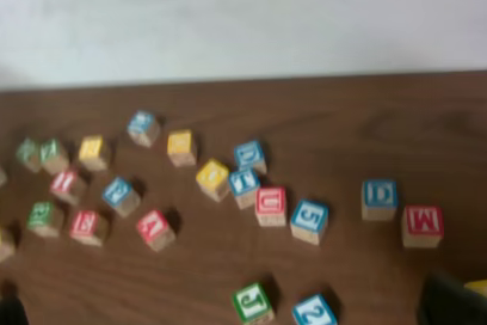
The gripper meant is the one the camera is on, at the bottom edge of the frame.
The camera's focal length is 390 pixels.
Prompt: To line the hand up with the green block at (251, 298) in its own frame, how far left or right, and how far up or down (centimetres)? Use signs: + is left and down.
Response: -3.6, 18.5

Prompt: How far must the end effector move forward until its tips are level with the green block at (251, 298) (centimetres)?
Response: 21.2

